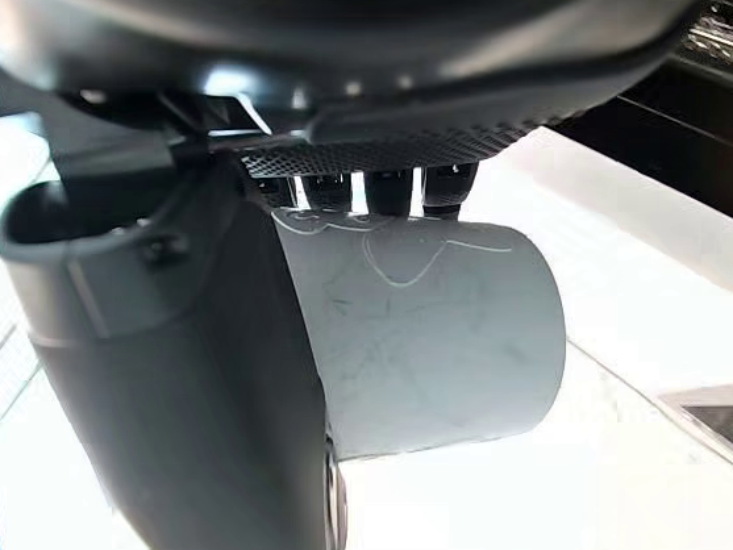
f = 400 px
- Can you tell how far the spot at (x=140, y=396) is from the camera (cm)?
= 5.1
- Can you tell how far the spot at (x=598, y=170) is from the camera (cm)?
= 26.7
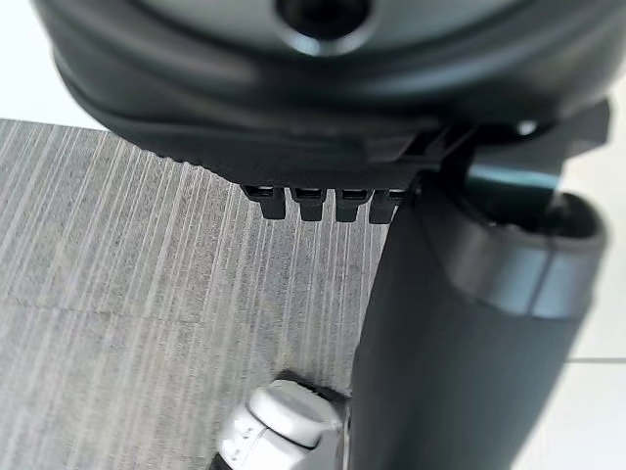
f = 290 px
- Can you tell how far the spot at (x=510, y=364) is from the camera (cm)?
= 4.8
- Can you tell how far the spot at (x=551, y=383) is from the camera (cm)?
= 5.1
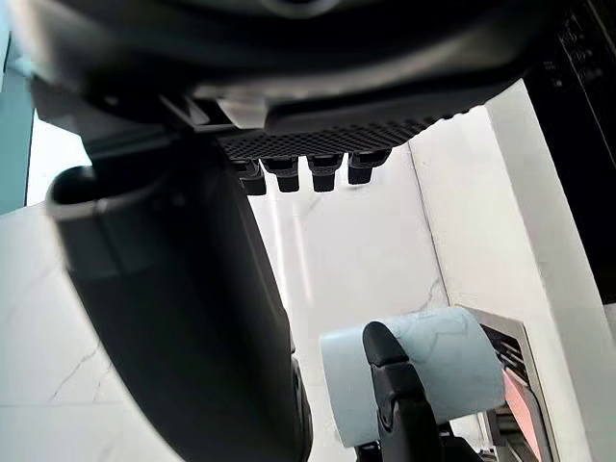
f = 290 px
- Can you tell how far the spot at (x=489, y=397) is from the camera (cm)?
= 19.2
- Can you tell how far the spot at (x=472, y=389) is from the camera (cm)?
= 19.1
